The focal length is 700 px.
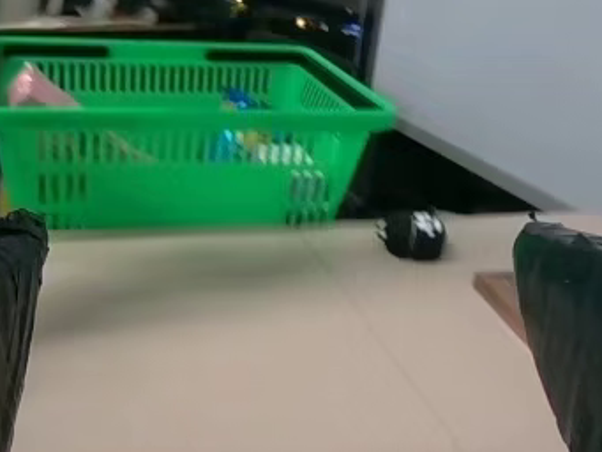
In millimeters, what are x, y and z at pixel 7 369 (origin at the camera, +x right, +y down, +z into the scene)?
(-35, 18, 81)

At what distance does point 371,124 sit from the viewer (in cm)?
69.0

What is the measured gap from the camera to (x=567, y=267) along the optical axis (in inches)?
3.58

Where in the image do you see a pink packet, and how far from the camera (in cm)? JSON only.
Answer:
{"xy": [34, 89], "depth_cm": 61.6}

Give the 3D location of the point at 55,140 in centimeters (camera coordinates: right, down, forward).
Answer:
(-21.5, -7.4, 58.6)

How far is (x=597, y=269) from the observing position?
0.280 ft

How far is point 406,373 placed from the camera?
502mm

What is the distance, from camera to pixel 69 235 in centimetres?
63.8

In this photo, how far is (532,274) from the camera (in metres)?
0.101

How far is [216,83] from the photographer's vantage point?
0.858 meters

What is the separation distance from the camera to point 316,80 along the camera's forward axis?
82.2 centimetres
